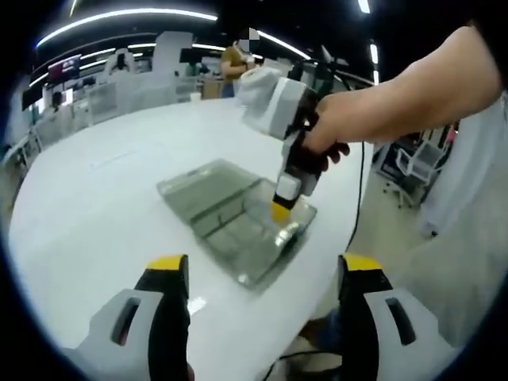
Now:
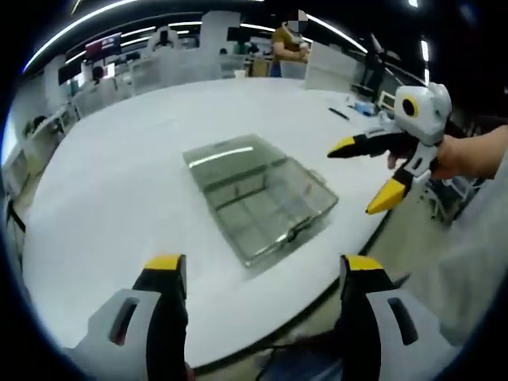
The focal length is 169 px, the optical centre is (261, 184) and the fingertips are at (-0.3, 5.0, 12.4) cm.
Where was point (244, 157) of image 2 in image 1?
[220, 184]
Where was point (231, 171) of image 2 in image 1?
[212, 199]
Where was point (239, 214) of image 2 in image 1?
[227, 240]
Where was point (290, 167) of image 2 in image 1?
[264, 187]
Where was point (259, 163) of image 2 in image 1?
[236, 187]
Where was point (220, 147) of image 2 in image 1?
[192, 175]
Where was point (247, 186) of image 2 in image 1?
[228, 211]
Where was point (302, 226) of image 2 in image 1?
[288, 242]
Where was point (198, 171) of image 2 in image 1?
[177, 202]
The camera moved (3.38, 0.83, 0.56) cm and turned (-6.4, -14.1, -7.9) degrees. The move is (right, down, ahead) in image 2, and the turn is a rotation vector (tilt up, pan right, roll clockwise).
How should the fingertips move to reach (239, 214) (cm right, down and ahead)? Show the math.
In image 1: (227, 240)
Lens distortion: too large to triangulate
Estimated depth ~ 25.2 cm
Right of the camera = (x - centre x) * depth / focal length = (239 - 261) * 25.2 / 169 = -3.3 cm
Down from the camera = (y - centre y) * depth / focal length = (214 - 184) * 25.2 / 169 = 4.5 cm
Offset = (right, down, depth) - fingertips = (-3.3, 4.5, 25.2) - (-0.3, 5.0, 12.4) = (-3.0, -0.5, 12.8) cm
Between the fingers? no
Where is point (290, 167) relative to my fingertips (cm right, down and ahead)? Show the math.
In image 1: (264, 187)
Lens distortion: small
With the camera's turn undone = (264, 187) rotated by (6.4, 14.1, 7.9) degrees = (308, 171)
Disparity in x = 308 - 290 = 18 px
Pixels from centre = 308 - 261 = 47 px
Depth = (focal length * move right - pixels from centre * move ahead) / disparity = (169 * 3.38 - 47 * 0.56) / 18 = (571.22 - 26.32) / 18 = 544.9 / 18 = 30.3 cm
Right of the camera ~ 5.2 cm
Down from the camera ~ -3.2 cm
Offset = (right, down, depth) - fingertips = (5.2, -3.2, 30.3) - (-0.3, 5.0, 12.4) = (5.5, -8.2, 17.9) cm
Between the fingers? no
